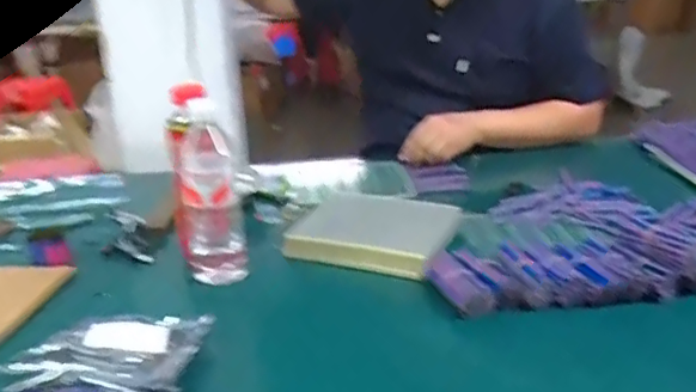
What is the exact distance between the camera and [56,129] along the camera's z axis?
2284 mm

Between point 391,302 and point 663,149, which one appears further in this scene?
point 663,149

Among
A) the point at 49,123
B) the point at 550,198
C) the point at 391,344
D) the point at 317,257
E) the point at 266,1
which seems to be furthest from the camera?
the point at 49,123

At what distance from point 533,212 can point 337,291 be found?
327 millimetres

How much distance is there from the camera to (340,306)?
851 mm

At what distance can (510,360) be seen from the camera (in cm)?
70.1

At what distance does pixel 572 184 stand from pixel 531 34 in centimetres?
36.0

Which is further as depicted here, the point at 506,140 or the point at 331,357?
the point at 506,140

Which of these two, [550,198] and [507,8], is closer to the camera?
[550,198]

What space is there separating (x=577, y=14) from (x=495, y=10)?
152mm

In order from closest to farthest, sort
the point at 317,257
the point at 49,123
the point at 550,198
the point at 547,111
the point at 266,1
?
1. the point at 317,257
2. the point at 550,198
3. the point at 547,111
4. the point at 266,1
5. the point at 49,123

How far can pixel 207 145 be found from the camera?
79.7 centimetres

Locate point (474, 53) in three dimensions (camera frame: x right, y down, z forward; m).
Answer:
(0.225, -0.254, 1.213)

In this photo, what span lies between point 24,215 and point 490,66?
808 mm

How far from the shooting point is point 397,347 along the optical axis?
2.592 ft

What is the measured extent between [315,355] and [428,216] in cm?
28.6

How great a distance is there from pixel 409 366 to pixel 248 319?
0.726 ft

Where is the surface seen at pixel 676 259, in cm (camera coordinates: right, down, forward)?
(38.3, 7.5, 79.4)

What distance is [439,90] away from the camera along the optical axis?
1310 mm

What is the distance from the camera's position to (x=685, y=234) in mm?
861

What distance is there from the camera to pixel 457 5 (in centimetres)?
122.6

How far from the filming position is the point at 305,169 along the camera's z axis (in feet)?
4.219

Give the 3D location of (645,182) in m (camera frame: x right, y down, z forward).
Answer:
(0.487, -0.023, 1.116)
